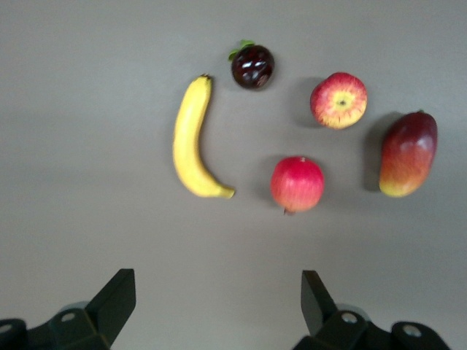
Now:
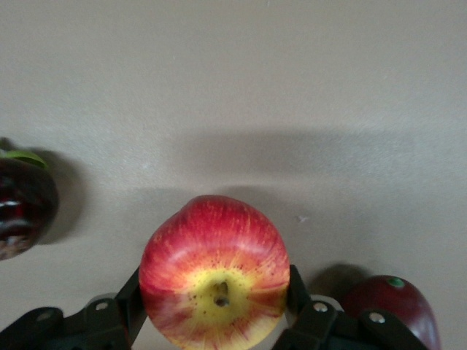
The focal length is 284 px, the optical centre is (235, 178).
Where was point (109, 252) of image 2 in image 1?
[284, 97]
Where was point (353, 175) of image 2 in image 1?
[407, 66]
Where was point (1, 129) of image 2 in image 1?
[246, 37]
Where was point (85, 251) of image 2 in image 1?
[274, 96]
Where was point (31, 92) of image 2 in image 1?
[260, 20]
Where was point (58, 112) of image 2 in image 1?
[270, 30]
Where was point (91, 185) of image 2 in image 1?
[281, 65]
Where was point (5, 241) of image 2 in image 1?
[262, 77]
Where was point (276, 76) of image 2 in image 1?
[374, 13]
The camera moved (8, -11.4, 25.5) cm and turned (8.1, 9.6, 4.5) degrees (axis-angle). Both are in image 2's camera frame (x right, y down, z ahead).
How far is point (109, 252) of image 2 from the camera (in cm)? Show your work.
Match in image 1: (284, 97)
Lens distortion: small
Corrected for the turn = (284, 97) rotated by (-8.1, -9.6, -4.5) degrees = (231, 138)
Shift in x = 231 - 109 = 122 px
Pixels from centre = 231 - 235 = -4 px
Depth = (focal length · move right - pixels from centre · move ahead) / shift = (284 · 8 - (-4) · 25.5) / 122 = (2272 - (-102)) / 122 = 2374 / 122 = 19.5 cm
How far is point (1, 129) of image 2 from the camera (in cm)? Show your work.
Match in image 1: (246, 37)
Lens distortion: small
Corrected for the turn = (246, 37) rotated by (-8.1, -9.6, -4.5) degrees = (190, 84)
Shift in x = 190 - 1 = 189 px
Pixels from centre = 190 - 235 = -45 px
Depth = (focal length · move right - pixels from centre · move ahead) / shift = (284 · 8 - (-45) · 25.5) / 189 = (2272 - (-1147.5)) / 189 = 3419.5 / 189 = 18.1 cm
